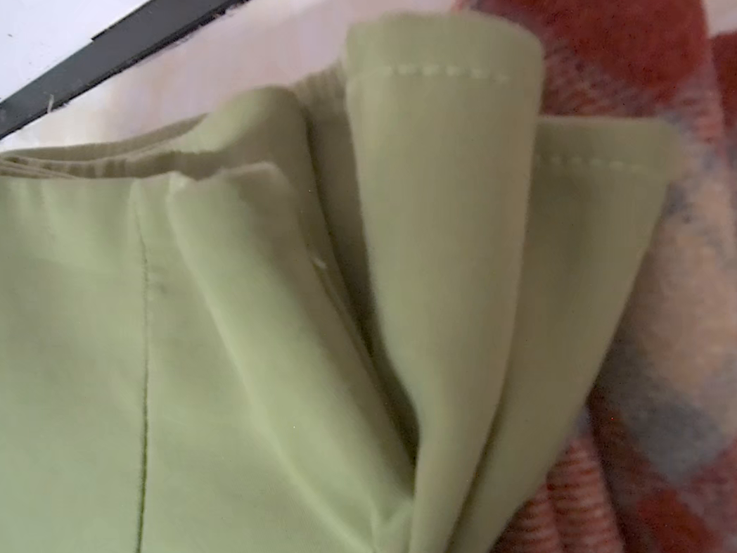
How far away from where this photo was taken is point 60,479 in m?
0.110

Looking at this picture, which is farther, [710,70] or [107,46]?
[107,46]

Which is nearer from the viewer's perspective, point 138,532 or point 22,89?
point 138,532

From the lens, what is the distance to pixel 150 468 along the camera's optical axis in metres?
0.102

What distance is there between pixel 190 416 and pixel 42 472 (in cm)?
4.0

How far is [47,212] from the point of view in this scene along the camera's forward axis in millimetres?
114

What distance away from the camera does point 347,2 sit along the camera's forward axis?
0.163 metres

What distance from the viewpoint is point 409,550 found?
0.072 meters

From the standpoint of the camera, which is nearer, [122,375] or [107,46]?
[122,375]

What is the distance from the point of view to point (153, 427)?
10.3 cm

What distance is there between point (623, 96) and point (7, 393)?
5.51 inches

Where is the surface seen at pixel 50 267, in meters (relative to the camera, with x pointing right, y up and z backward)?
(-0.069, 0.001, -0.113)

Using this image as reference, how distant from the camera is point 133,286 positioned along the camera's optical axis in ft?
0.346

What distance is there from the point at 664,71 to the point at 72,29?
0.309 metres

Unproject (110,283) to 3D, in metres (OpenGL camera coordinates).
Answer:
(-0.054, -0.002, -0.107)

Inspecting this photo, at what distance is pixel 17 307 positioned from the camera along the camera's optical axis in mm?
115

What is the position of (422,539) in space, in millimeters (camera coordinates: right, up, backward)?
(9, -39, -71)

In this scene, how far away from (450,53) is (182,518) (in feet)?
0.316

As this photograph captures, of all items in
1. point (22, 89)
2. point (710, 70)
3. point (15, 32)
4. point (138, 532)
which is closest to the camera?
point (710, 70)

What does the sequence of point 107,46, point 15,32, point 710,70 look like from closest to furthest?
1. point 710,70
2. point 107,46
3. point 15,32

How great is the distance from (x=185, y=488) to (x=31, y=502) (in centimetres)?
4.1

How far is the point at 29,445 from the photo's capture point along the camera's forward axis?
0.372ft

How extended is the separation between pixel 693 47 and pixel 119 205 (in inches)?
4.35
